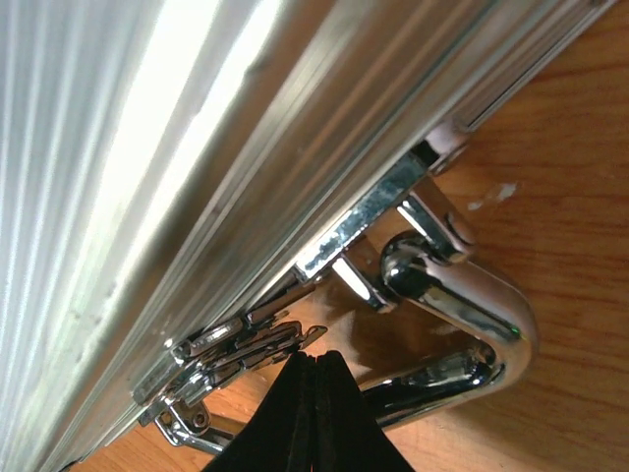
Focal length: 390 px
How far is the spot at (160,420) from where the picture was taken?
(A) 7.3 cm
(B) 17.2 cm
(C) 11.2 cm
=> C
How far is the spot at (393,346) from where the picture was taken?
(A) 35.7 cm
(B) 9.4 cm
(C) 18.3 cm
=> B
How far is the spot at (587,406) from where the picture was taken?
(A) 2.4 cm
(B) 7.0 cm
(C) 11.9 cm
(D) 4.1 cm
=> B
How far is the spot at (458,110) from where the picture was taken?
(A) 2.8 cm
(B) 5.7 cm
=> B
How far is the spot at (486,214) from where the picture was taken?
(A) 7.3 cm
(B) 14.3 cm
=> A
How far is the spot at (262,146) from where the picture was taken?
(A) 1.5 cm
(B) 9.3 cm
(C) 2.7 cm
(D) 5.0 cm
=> D
